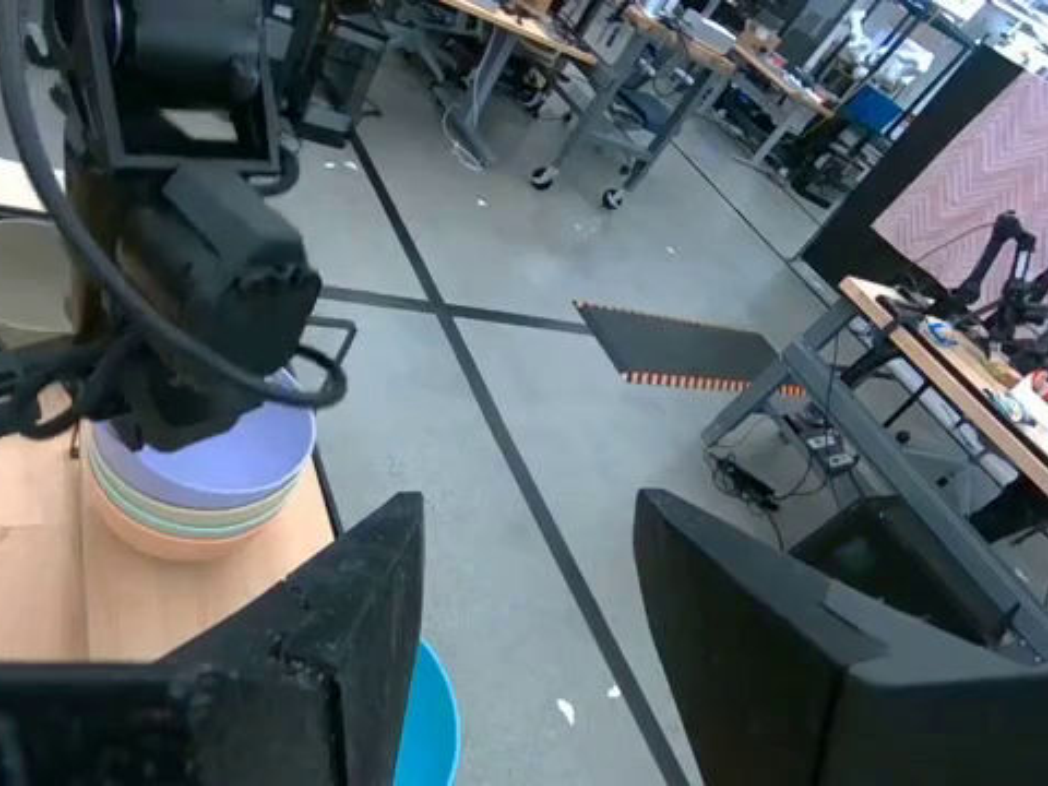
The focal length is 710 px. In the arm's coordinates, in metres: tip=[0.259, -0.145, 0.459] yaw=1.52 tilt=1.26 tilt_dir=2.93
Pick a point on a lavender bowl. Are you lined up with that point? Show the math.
Lavender bowl: at (230, 470)
Going straight down, the gripper lands: below the picture
Gap right in the picture ≈ -0.030 m
Gap up in the picture ≈ 0.259 m
Picture right, in the arm's axes = (cos(yaw), sin(yaw)) = (cos(1.52), sin(1.52)) = (0.051, 0.999)
Picture up, in the arm's axes = (-sin(yaw), cos(yaw)) = (-0.999, 0.051)
Move = gap right × picture right + gap up × picture up = -0.030 × (0.051, 0.999) + 0.259 × (-0.999, 0.051) = (-0.260, -0.017) m
Target = tip + move = (0.259, -0.145) + (-0.260, -0.017) = (-0.001, -0.162) m
Distance to move = √((-0.260)² + (-0.017)²) = 0.261 m
Lined up (within 0.02 m)? 0.261 ≥ 0.02, so no
